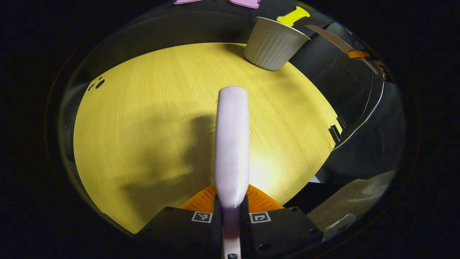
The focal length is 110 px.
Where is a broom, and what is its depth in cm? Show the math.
Position in the image: (232, 144)
Endpoints: (213, 172), (249, 173)
Apparent size = √((249 − 213)² + (173 − 172)²) = 36 px
Physical size ≈ 3.3 cm
Distance = focal length × physical size / apparent size = 110 × 3.3 / 36 = 10.1 cm
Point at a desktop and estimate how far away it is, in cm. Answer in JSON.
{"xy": [151, 119], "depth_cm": 18.4}
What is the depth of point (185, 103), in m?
0.211
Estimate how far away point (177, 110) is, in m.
0.203
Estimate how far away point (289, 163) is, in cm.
21.5
